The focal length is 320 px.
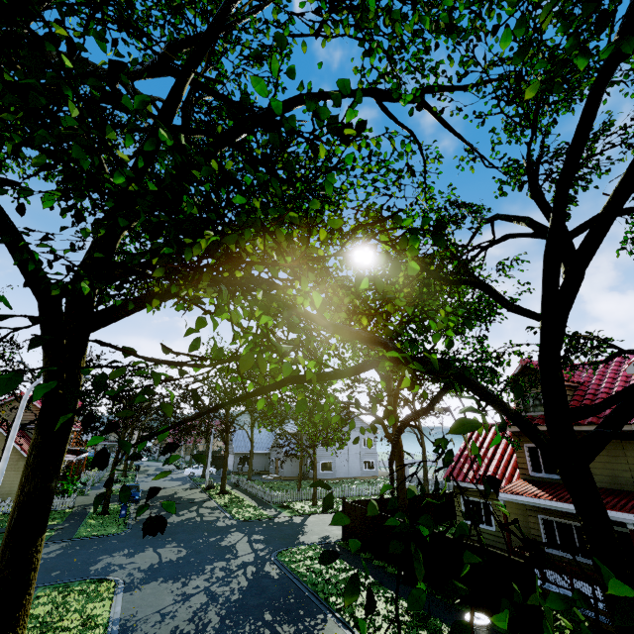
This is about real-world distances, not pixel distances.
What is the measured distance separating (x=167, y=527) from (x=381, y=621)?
55.5 feet

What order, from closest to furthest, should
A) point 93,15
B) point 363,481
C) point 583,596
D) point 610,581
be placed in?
point 610,581, point 583,596, point 93,15, point 363,481

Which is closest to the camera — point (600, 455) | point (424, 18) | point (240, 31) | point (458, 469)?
point (424, 18)

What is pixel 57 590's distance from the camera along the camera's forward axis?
12.5m

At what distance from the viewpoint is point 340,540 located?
19391 millimetres

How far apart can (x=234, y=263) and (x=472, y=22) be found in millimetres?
8366

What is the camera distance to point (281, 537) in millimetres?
19797

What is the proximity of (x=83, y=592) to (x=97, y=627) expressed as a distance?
2940 millimetres

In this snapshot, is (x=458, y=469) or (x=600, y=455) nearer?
(x=600, y=455)

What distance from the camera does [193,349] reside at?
2660mm

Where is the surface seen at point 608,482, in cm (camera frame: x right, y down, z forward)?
(1154, 656, 1254)

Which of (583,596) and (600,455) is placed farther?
(600,455)

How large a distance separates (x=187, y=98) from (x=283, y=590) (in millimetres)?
18510

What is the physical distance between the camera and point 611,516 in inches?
427

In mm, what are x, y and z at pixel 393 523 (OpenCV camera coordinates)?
(573, 1541, 2365)

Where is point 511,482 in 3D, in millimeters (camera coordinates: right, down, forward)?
(9221, 7860, 15016)

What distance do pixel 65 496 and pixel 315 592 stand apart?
938 inches

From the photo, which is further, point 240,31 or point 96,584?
point 96,584

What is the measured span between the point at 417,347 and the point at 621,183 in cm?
619

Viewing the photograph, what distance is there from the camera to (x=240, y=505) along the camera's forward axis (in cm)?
2784

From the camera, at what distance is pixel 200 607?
11.6 meters

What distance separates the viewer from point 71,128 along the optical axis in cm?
802

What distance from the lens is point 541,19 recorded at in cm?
269
